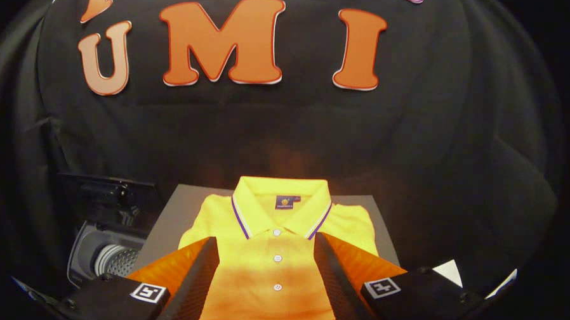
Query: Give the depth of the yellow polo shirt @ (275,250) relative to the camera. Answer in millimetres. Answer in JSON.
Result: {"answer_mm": 227}
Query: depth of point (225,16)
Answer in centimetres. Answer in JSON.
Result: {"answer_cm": 44.9}
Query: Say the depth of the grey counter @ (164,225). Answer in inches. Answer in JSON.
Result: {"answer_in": 10.8}
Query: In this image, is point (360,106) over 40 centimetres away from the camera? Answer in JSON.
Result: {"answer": true}
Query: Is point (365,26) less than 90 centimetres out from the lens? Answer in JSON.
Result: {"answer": true}
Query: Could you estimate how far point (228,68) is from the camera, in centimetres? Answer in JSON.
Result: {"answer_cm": 53.7}
